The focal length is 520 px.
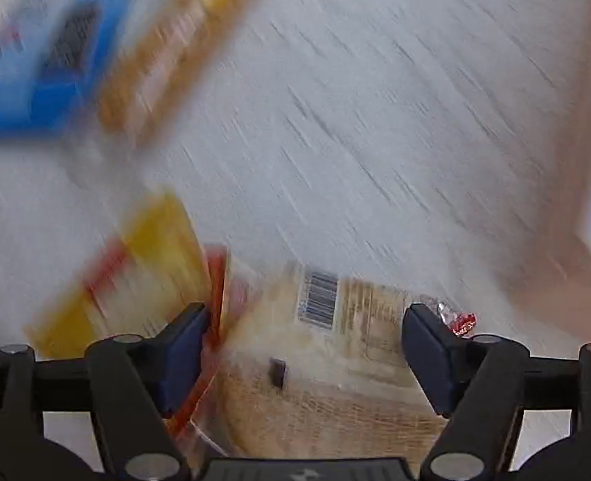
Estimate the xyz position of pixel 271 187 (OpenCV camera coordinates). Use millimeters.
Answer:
(-10, -23, 222)

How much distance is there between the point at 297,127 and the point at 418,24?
84 millimetres

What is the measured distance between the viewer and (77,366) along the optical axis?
0.087 meters

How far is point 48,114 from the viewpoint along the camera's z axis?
231 mm

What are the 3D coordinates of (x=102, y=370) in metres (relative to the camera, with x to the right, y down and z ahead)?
(-0.033, 0.023, 0.084)

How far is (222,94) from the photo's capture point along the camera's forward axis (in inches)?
9.50

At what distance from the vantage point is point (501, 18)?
233mm

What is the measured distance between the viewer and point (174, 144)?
0.774 ft

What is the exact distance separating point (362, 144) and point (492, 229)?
0.222 ft

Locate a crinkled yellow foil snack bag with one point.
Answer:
(132, 273)

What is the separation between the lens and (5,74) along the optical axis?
0.798 ft

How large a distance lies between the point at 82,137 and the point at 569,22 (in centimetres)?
26.3

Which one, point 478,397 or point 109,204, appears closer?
point 478,397

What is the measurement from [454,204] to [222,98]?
0.119 metres

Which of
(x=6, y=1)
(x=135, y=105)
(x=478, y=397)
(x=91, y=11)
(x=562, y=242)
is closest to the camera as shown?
(x=478, y=397)

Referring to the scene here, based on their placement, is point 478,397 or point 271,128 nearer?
point 478,397

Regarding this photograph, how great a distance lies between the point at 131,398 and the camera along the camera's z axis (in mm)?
75

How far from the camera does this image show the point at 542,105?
0.215 meters
